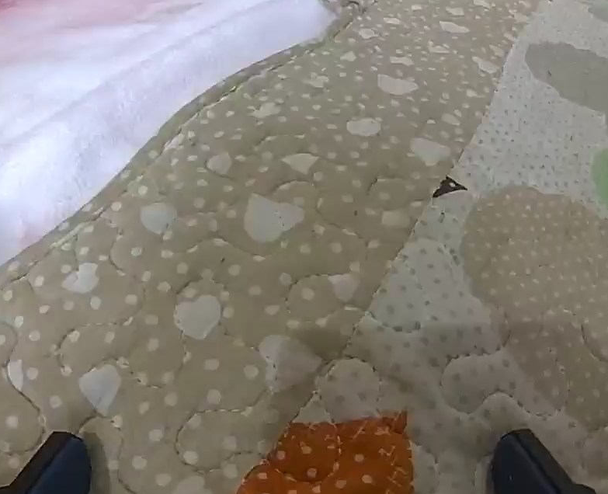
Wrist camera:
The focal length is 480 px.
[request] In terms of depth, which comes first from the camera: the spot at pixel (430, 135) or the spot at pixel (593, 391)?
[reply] The spot at pixel (593, 391)
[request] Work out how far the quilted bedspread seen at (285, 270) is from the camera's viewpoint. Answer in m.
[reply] 0.130 m
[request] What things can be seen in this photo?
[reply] A beige and white quilt, a fluffy white and pink fabric, a small dark scrap, and two dark gripper tips at the bottom edge.
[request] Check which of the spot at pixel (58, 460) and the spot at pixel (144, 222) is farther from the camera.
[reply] The spot at pixel (144, 222)
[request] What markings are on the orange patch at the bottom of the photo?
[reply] Pale polka dots
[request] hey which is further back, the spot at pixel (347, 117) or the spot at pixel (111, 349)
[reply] The spot at pixel (347, 117)
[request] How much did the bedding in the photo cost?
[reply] Can't tell from the photo
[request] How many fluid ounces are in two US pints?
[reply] There are 32 fluid ounces in two US pints.
